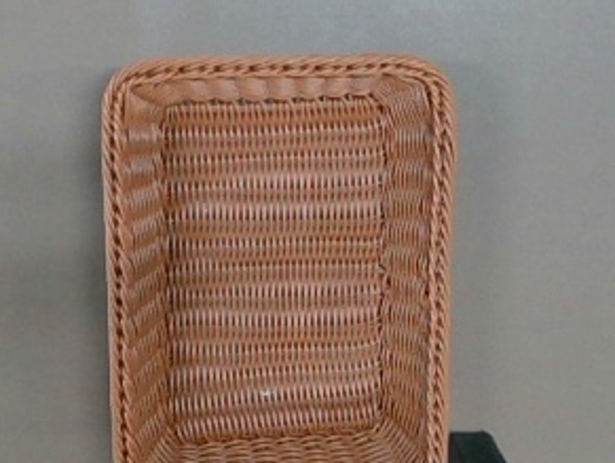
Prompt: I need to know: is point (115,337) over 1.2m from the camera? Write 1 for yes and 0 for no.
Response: 0

